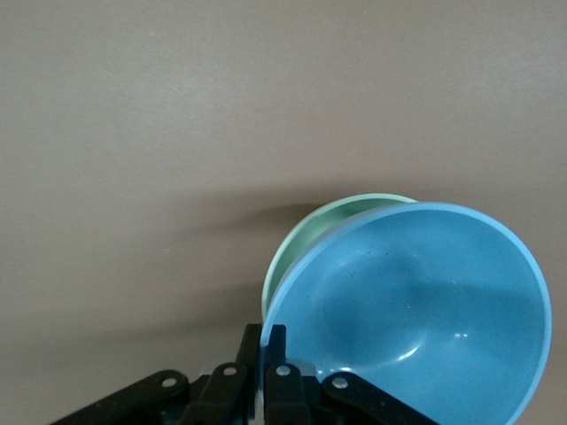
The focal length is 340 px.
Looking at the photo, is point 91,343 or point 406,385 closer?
point 406,385

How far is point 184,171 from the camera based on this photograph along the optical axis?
0.24m

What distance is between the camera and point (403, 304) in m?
0.19

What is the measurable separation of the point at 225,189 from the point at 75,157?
3.99 inches

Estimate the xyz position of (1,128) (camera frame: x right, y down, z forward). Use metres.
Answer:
(-0.184, -0.057, 0.220)

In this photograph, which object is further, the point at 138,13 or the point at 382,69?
the point at 382,69

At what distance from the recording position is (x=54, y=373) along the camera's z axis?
257mm

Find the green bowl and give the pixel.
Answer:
(306,242)

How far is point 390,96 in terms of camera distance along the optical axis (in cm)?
24.5

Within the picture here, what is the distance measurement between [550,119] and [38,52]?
0.36 meters

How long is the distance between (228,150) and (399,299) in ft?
0.48

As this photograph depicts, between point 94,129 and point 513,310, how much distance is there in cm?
26.7

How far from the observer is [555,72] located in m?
0.26

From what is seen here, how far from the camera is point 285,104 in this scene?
238 millimetres

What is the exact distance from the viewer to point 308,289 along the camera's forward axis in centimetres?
18.6

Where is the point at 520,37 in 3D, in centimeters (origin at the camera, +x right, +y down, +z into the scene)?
(17.1, -13.0, 24.8)

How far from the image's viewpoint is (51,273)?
24.2 centimetres

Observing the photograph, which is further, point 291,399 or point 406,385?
point 406,385
